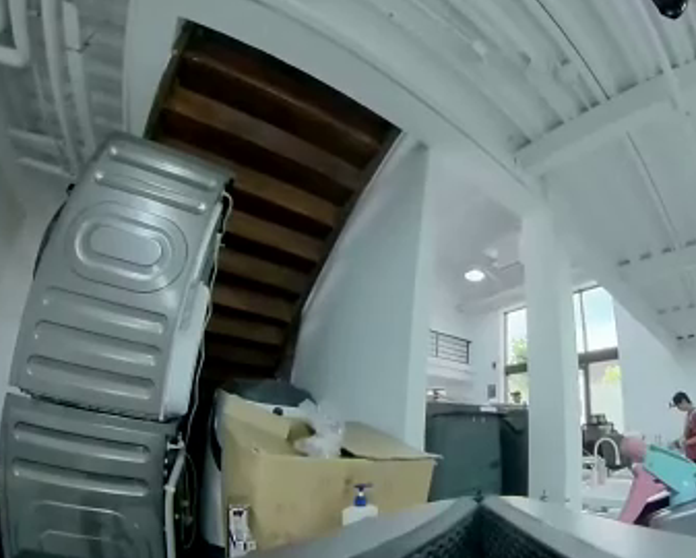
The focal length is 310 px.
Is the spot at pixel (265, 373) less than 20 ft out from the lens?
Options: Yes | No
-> Yes
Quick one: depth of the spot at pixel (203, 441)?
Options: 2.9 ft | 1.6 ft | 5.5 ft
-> 5.5 ft
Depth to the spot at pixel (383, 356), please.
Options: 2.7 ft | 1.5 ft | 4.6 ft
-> 4.6 ft
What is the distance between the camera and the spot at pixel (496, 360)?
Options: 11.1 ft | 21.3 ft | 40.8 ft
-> 11.1 ft
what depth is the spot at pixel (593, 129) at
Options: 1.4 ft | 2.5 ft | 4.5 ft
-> 4.5 ft
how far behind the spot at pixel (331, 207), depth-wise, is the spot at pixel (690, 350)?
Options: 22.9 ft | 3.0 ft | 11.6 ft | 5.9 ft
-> 3.0 ft
